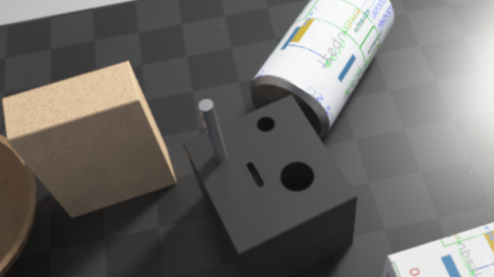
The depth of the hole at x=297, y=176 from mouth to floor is 26 millimeters.
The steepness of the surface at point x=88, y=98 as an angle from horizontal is 0°.
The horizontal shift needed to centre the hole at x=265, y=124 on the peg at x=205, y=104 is 36 millimeters.
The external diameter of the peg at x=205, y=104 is 8 millimeters.
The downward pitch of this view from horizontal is 56°.
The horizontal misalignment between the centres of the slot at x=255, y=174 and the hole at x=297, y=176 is 25 millimeters.
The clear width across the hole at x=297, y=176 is 21 millimeters.
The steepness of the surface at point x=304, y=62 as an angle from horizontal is 7°.
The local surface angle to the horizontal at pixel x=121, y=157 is 90°.
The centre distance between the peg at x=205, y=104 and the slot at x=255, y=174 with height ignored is 26 millimeters.
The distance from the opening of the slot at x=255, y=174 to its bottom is 8 millimeters.
